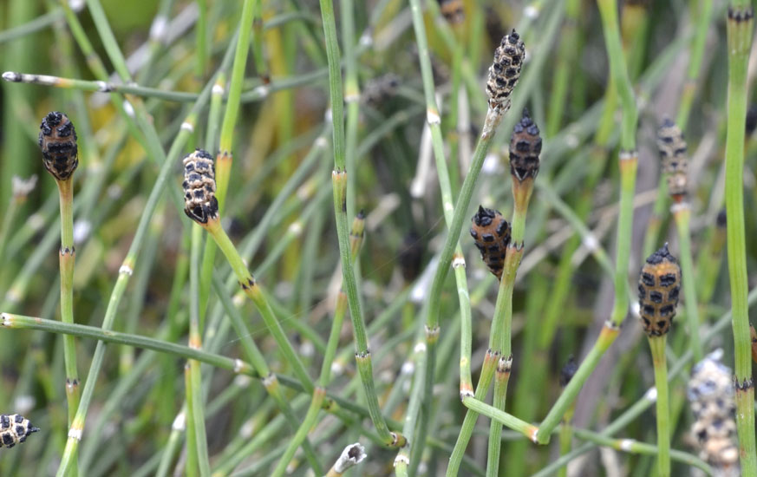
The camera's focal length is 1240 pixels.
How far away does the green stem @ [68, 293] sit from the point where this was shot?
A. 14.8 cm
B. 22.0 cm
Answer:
A.
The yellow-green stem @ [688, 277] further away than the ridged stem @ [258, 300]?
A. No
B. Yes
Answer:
B.
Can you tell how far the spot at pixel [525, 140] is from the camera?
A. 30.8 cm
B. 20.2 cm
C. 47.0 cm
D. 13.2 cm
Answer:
D.
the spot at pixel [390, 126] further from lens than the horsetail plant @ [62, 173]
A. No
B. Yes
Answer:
B.
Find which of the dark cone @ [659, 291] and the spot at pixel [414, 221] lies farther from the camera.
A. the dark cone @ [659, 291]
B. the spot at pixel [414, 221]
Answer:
B.
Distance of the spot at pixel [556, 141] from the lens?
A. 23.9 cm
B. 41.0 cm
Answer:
A.
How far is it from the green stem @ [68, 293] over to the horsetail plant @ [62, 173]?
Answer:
1.6 cm
